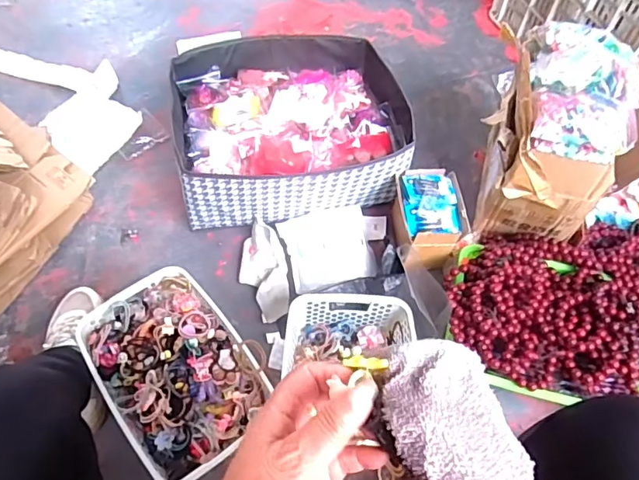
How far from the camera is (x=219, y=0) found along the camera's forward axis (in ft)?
4.58

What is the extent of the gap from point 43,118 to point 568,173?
1.05m

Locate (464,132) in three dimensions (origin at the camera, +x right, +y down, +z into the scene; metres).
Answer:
(0.329, -0.245, 1.149)

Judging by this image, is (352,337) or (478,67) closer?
(352,337)

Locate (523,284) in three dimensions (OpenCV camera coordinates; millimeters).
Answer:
(323, 71, 801)

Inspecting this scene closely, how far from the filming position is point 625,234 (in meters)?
0.93

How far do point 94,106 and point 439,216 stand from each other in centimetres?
79.4

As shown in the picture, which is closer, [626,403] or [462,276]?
[626,403]

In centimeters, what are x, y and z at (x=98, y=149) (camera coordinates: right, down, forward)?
(-46.8, -19.2, 104.3)

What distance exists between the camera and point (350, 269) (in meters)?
0.90

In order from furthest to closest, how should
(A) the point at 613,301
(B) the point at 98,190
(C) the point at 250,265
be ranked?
(B) the point at 98,190 → (C) the point at 250,265 → (A) the point at 613,301

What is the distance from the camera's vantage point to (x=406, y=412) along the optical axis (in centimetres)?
28.4

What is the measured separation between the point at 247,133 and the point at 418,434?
2.321 feet

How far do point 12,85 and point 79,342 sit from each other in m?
0.72

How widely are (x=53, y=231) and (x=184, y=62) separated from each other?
15.87 inches

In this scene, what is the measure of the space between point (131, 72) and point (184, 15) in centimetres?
26.3

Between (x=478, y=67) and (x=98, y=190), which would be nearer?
(x=98, y=190)

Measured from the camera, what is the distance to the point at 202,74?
98.9cm

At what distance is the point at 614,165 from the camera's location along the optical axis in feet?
2.51

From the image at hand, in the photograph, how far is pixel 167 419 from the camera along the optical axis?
67.6cm

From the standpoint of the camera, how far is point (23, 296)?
870mm

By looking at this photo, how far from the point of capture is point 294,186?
83.4 cm

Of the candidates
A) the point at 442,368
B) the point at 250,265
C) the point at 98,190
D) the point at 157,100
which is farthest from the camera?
the point at 157,100
